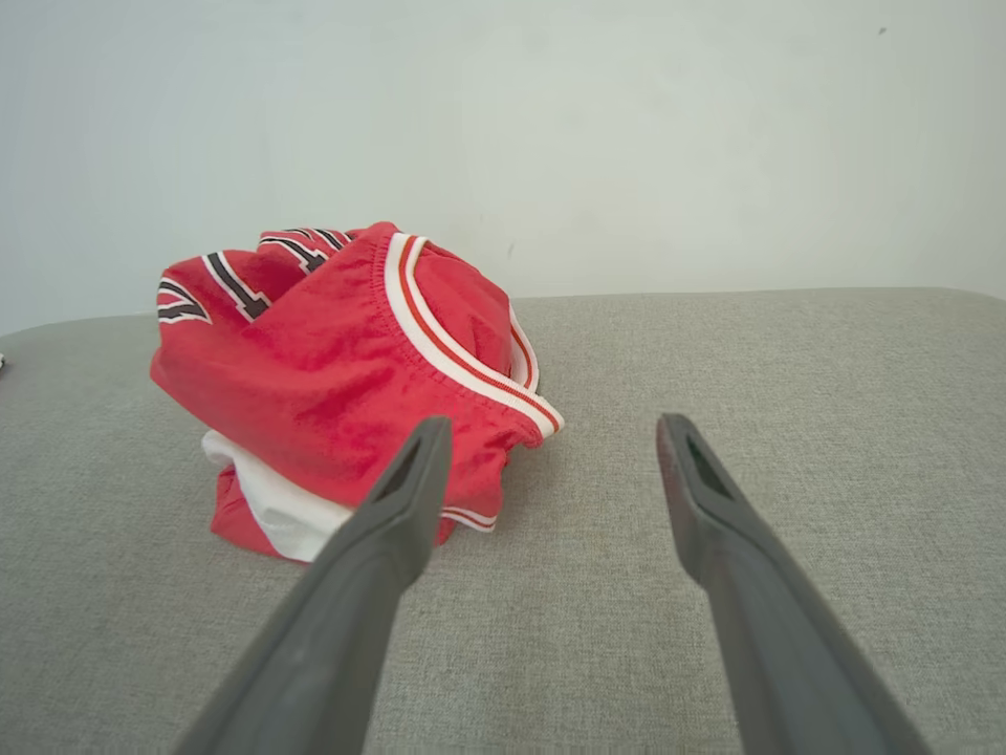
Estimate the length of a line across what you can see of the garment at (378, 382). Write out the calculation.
Actual size ~ 16.0 cm
Opposite edges: (189, 411), (536, 359)
Apparent size = sqrt((536 - 189)**2 + (411 - 359)**2) = 351 px
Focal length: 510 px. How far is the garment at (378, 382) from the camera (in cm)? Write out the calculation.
Depth = focal length * actual size / apparent size = 510 * 16.0 / 351 = 23.2 cm
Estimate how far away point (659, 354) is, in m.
0.353
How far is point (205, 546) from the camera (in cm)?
24.1
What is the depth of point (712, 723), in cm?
17.3
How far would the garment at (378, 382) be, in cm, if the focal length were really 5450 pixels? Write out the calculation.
Depth = focal length * actual size / apparent size = 5450 * 16.0 / 351 = 248.4 cm
